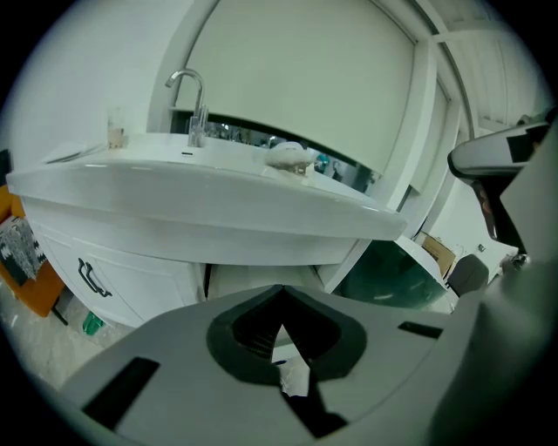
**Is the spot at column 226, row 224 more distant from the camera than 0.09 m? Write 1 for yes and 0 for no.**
1

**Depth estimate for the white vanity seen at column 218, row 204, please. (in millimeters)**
Around 114 mm

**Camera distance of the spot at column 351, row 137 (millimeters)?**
Around 725 mm

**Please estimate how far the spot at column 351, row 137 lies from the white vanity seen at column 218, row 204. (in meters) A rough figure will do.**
Around 0.98 m

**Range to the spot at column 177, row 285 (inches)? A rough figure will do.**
Around 8 in

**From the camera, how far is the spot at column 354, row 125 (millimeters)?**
Around 684 mm

